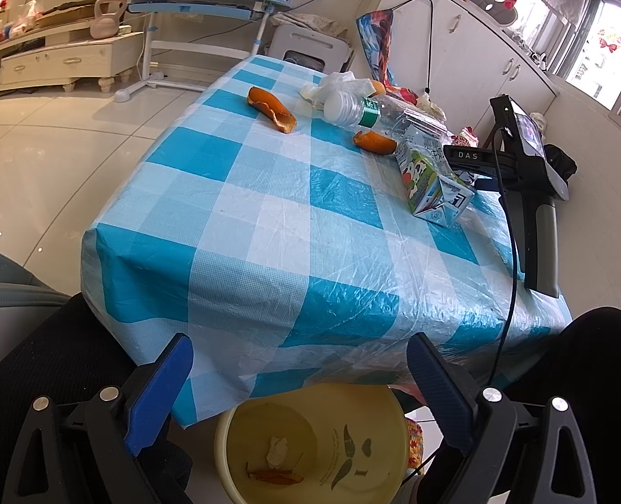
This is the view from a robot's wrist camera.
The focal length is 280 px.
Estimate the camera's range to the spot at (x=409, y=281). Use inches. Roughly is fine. approx. 6 in
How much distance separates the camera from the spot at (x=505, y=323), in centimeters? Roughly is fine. approx. 17 cm
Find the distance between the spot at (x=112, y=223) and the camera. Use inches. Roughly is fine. approx. 4 in
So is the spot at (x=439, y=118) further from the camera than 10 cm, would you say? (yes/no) yes
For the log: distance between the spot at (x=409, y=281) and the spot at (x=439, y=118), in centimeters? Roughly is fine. approx. 26 cm
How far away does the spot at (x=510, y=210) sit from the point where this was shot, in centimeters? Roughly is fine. approx. 23 cm
